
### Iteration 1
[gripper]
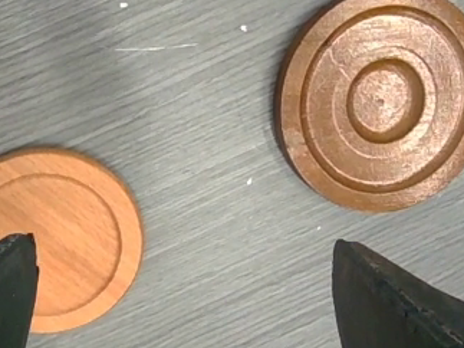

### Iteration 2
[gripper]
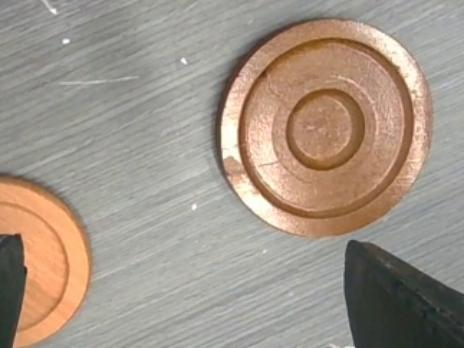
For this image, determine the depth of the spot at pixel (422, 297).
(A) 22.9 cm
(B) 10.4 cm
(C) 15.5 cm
B

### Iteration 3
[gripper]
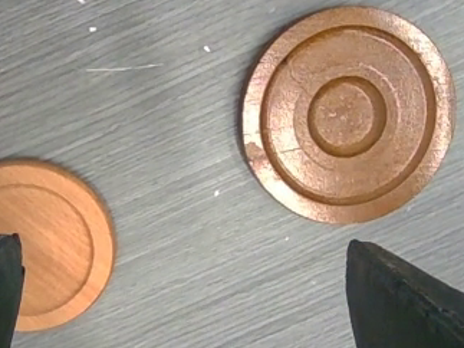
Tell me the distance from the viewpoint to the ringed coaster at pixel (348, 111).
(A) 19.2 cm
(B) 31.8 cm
B
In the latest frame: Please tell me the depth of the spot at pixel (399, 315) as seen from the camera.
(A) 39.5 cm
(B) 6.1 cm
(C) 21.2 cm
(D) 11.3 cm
D
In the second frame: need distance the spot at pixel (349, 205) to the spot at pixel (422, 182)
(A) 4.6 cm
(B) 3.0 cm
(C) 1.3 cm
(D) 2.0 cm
A
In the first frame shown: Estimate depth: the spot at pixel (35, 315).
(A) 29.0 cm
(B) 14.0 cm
A
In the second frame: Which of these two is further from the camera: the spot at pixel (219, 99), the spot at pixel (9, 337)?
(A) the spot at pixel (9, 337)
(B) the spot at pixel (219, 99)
B
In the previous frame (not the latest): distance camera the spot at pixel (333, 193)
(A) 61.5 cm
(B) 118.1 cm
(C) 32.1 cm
C
